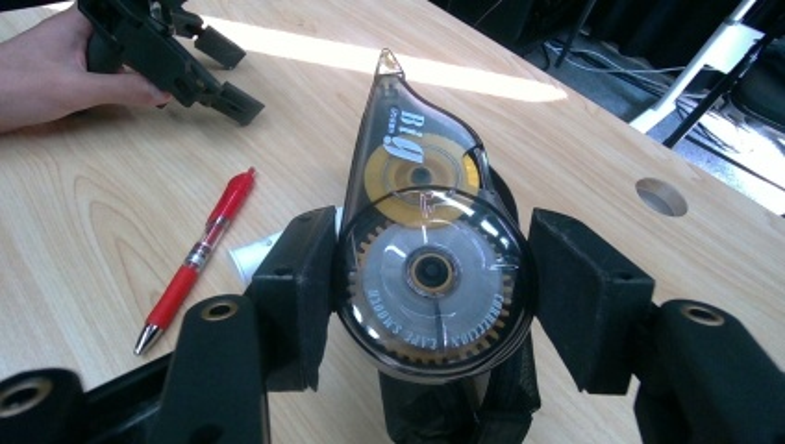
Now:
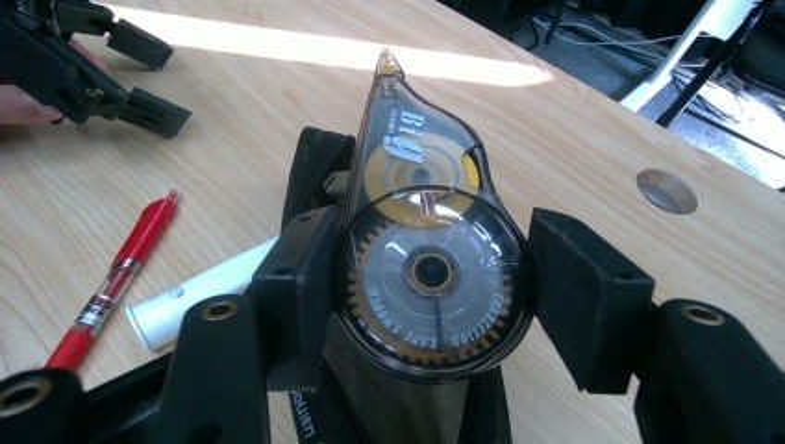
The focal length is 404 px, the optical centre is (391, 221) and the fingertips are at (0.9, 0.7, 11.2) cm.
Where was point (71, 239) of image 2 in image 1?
[172, 200]
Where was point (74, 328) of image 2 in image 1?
[185, 265]
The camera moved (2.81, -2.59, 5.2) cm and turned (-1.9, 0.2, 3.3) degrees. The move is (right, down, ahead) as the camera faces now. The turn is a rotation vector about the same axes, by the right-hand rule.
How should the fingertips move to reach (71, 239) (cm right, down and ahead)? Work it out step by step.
Match in image 1: (172, 200)
Lens distortion: small
Without the rotation = (172, 200) rotated by (1.9, -0.2, -3.3) degrees = (169, 199)
Parallax in x = 169 − 71 = 98 px
Pixels from centre = 169 − 391 = -222 px
Depth = (focal length × move right − pixels from centre × move ahead) / parallax = (404 × 2.81 − (-222) × 5.2) / 98 = (1135.24 − (-1154.4)) / 98 = 2289.64 / 98 = 23.4 cm
Right of the camera ≈ -18.8 cm
Down from the camera ≈ 1.1 cm
Offset = (right, down, depth) − fingertips = (-18.8, 1.1, 23.4) − (0.9, 0.7, 11.2) = (-19.7, 0.4, 12.2) cm
Between the fingers? no
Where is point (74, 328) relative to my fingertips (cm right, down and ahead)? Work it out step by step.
Match in image 1: (185, 265)
Lens distortion: small
Without the rotation = (185, 265) rotated by (1.9, -0.2, -3.3) degrees = (186, 263)
Parallax in x = 186 − 74 = 112 px
Pixels from centre = 186 − 391 = -205 px
Depth = (focal length × move right − pixels from centre × move ahead) / parallax = (404 × 2.81 − (-205) × 5.2) / 112 = (1135.24 − (-1066)) / 112 = 2201.24 / 112 = 19.7 cm
Right of the camera ≈ -15.6 cm
Down from the camera ≈ 5.3 cm
Offset = (right, down, depth) − fingertips = (-15.6, 5.3, 19.7) − (0.9, 0.7, 11.2) = (-16.5, 4.6, 8.5) cm
Between the fingers? no
